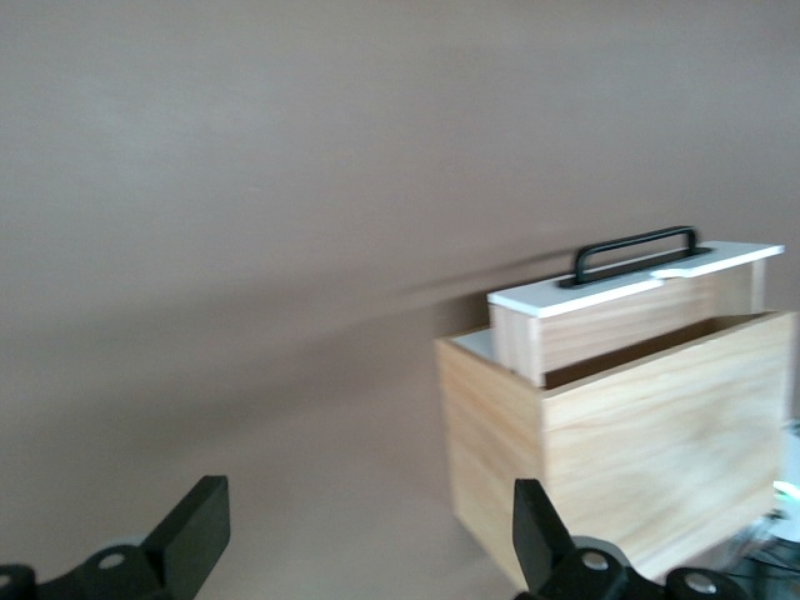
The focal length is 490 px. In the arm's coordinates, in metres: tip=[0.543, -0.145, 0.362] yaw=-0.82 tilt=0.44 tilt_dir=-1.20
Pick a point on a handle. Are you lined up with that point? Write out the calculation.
Handle: at (581, 278)
Spot straight below the gripper: (248, 287)
Gap right in the image ≈ 0.302 m
Gap up in the image ≈ 0.005 m
Image right, in the arm's axes = (cos(yaw), sin(yaw)) = (cos(-0.82), sin(-0.82)) = (0.682, -0.731)
Image up, in the arm's axes = (-sin(yaw), cos(yaw)) = (0.731, 0.682)
Move = gap right · image right + gap up · image up = 0.302 · (0.682, -0.731) + 0.005 · (0.731, 0.682) = (0.210, -0.217) m
New position = tip + move = (0.543, -0.145) + (0.210, -0.217) = (0.753, -0.362) m
Length of the move = √(0.210² + (-0.217)²) = 0.302 m
Lined up (within 0.02 m)? 0.302 ≥ 0.02, so no
